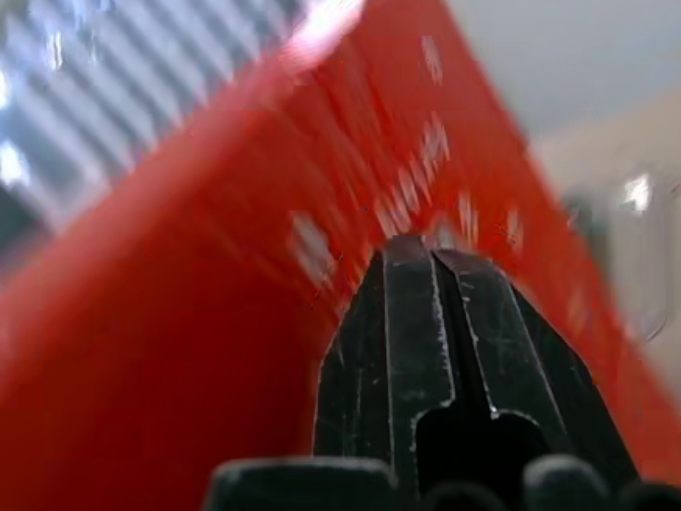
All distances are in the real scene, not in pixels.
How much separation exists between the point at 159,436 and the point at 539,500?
6.3 centimetres

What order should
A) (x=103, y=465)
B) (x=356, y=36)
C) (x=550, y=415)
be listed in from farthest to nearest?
(x=356, y=36) → (x=103, y=465) → (x=550, y=415)

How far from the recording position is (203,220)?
10.7cm

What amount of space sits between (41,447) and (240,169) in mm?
52

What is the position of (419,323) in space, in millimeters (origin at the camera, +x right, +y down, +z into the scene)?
(9, 8, 72)

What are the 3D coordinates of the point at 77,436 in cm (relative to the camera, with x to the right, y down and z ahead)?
(-3.7, 2.6, 9.0)

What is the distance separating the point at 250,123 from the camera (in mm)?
111

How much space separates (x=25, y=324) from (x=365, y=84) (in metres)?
0.075

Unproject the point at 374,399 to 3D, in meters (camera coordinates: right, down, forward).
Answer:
(0.004, 0.015, 0.064)

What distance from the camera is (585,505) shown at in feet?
0.177

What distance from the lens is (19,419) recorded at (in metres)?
0.088

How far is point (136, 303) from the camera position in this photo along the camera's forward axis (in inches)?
3.98

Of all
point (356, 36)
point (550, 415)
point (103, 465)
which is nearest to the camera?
point (550, 415)

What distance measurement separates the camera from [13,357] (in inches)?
3.71

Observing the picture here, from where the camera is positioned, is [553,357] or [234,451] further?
[234,451]

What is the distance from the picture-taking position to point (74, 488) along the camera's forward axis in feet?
0.291

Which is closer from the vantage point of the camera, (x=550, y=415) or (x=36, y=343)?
(x=550, y=415)

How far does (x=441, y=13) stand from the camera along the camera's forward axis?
0.160 metres

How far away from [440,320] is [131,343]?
0.052 m

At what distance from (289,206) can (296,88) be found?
2.2 cm

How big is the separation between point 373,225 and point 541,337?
54 millimetres

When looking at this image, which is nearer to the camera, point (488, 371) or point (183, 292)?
point (488, 371)

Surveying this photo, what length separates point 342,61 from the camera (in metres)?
0.122
